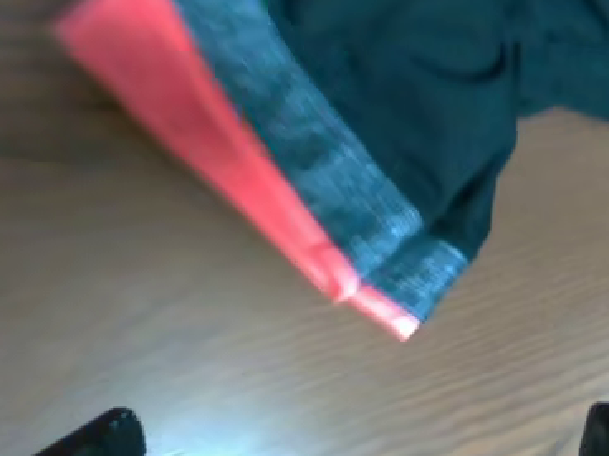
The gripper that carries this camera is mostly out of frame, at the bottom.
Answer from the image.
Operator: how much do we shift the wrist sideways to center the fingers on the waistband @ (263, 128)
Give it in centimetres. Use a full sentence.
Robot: The left-right offset of the waistband @ (263, 128) with respect to the end effector is 3.7 cm left.
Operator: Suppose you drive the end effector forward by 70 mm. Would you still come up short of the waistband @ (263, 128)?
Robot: Yes
